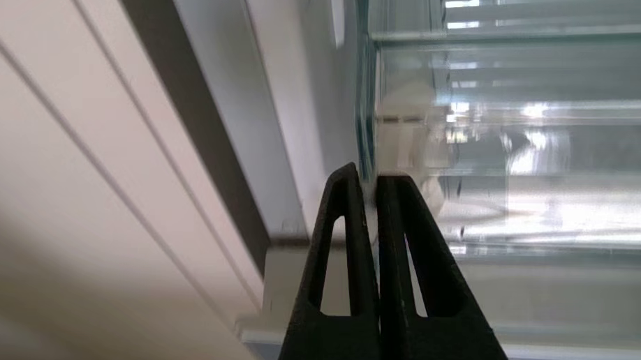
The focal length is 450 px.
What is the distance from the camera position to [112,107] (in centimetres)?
25.8

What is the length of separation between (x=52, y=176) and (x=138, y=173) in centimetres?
6.9

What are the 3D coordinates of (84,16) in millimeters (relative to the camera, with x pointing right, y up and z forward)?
(-105, 73, 205)

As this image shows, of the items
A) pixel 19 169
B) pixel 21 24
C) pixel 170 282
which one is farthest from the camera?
pixel 170 282

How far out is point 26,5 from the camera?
204 millimetres

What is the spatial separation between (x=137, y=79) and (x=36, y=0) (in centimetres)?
5.3

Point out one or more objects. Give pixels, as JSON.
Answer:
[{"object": "fridge drawer", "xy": [544, 151]}]

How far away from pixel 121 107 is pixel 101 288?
13.02 inches

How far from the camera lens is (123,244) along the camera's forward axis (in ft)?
1.335

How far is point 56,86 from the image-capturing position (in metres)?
0.248

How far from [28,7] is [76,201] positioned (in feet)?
0.607

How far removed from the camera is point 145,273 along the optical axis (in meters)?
0.457

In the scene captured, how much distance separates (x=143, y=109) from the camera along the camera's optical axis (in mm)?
257

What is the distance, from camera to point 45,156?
0.308 m

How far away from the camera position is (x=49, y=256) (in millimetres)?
451

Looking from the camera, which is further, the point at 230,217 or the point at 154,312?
the point at 154,312

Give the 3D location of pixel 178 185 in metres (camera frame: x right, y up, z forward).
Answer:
(-0.099, -0.004, 0.319)

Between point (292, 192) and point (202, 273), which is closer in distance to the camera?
point (292, 192)
